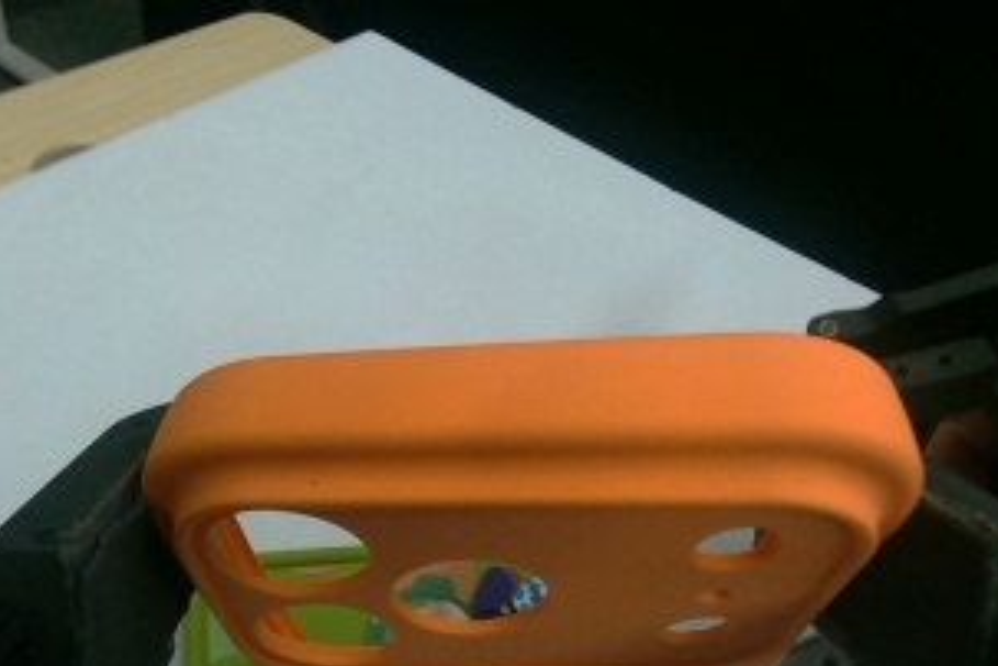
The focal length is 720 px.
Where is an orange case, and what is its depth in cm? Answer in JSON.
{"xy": [568, 456], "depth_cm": 6.1}
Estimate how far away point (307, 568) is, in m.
0.236
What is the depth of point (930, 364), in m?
0.183
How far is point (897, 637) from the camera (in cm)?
7.6
